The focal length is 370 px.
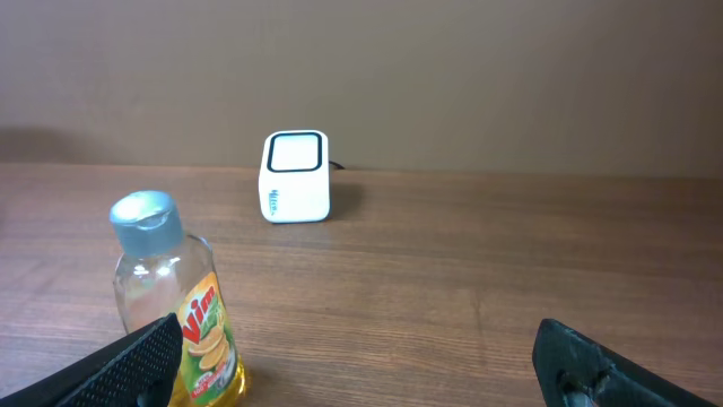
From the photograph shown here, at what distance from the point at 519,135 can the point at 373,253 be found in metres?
0.329

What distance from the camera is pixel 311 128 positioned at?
611 mm

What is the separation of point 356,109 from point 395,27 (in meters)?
0.132

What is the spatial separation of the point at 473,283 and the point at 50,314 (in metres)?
0.411

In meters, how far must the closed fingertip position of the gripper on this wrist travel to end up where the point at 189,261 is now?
0.145

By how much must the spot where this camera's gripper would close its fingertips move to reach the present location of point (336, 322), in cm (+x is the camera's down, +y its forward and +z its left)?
(7.3, 23.5, 1.9)

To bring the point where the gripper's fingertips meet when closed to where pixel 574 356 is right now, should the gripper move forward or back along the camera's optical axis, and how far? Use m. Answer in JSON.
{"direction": "back", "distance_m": 0.017}

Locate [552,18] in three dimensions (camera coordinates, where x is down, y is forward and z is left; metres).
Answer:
(-0.250, 0.493, -0.265)

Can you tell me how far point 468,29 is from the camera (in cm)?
51.1

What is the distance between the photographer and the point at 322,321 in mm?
331

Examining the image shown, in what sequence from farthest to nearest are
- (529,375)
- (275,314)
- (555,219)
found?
(555,219) > (275,314) > (529,375)

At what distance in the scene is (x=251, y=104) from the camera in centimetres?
60.3

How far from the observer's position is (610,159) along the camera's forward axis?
581mm

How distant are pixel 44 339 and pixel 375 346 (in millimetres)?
290

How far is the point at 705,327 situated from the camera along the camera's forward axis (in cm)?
31.6

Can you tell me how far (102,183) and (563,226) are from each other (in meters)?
0.708

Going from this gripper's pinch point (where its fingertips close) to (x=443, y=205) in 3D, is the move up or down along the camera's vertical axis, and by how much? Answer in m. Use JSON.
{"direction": "up", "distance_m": 0.031}

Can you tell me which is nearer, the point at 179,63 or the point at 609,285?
the point at 609,285

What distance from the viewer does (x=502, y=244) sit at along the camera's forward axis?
42.8 centimetres

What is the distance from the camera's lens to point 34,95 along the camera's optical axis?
63.8 centimetres

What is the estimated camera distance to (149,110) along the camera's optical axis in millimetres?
628

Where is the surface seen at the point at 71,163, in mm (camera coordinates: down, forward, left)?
(-76, 701, 553)

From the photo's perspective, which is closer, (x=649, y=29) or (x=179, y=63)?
(x=649, y=29)

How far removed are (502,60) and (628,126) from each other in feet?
0.733

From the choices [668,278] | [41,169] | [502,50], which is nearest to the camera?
[668,278]

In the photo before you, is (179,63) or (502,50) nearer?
(502,50)

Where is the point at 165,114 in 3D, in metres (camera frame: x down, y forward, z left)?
(-0.152, 0.628, 0.332)
